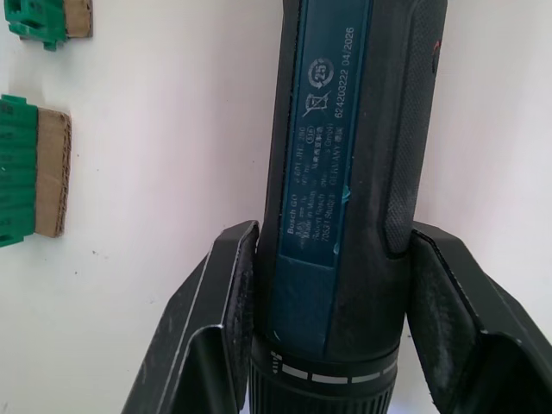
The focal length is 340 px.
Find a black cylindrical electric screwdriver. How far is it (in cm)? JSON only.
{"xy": [359, 59], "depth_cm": 6.7}
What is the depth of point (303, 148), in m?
0.073
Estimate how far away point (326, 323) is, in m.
0.075
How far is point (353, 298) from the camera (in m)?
0.074
